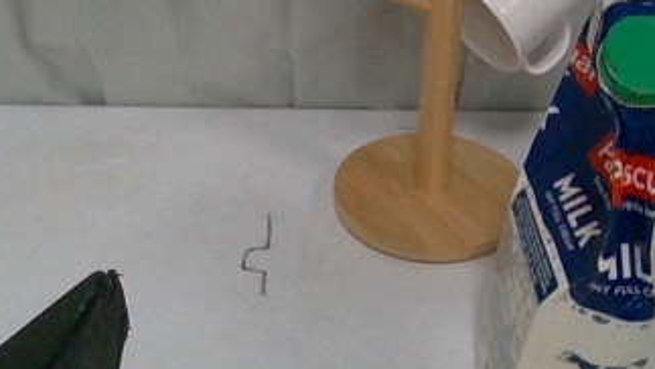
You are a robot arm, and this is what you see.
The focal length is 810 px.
How far does the arm still need to advance before the fingertips are even with the green cap at (647, 55), in metres? Reply in plain English.

0.176 m ahead.

From the jaws, how far left or right is the green cap at (647, 55), in metres? Reply in plain English.

Something like 0.090 m right.

